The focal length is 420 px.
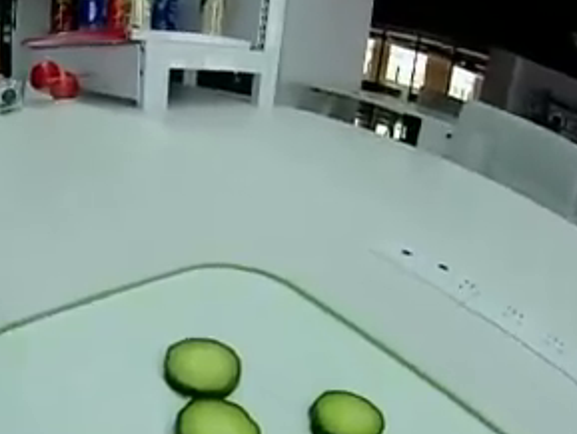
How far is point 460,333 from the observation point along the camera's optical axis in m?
0.25

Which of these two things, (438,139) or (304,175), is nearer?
(304,175)

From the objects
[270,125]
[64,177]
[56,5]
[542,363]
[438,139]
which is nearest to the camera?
[542,363]

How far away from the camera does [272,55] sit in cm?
103.3

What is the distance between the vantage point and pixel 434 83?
6.15 meters

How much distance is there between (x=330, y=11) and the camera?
274.4cm

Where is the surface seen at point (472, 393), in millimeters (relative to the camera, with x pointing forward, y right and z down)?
(198, 104, 86)

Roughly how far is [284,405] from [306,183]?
1.093ft

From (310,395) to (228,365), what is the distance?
0.04 m

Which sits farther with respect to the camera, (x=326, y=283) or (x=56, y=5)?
(x=56, y=5)

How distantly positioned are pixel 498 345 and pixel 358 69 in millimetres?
3219

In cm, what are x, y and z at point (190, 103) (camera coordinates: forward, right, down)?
(94.8, -21.4, -27.2)

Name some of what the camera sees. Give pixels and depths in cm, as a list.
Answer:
- cutting board (56, 405): 13.0 cm

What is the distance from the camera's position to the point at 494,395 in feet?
0.66

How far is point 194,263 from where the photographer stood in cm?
26.2

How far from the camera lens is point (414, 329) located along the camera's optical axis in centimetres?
24.4

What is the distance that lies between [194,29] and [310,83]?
183.9 centimetres

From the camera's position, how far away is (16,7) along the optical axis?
513.8 cm
